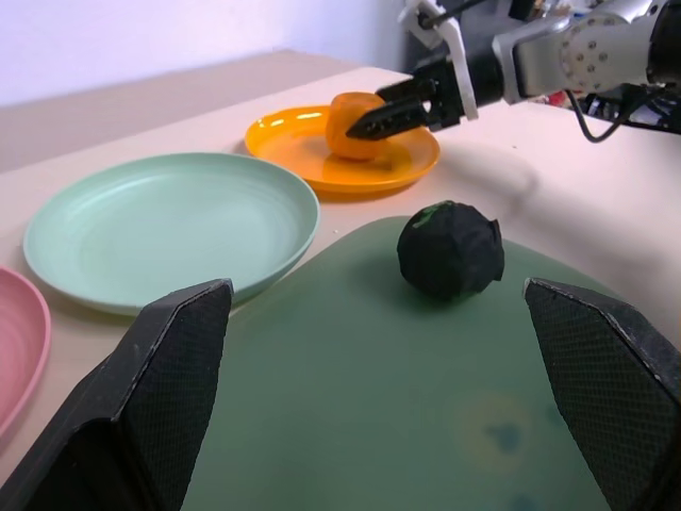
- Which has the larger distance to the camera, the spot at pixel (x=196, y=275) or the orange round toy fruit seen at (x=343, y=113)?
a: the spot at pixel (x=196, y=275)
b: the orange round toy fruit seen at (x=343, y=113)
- b: the orange round toy fruit seen at (x=343, y=113)
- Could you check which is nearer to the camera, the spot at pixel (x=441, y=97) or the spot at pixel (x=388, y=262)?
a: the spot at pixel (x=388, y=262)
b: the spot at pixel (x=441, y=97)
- a: the spot at pixel (x=388, y=262)
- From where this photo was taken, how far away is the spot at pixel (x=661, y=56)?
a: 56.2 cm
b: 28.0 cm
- b: 28.0 cm
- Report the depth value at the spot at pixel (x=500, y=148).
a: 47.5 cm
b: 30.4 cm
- a: 47.5 cm
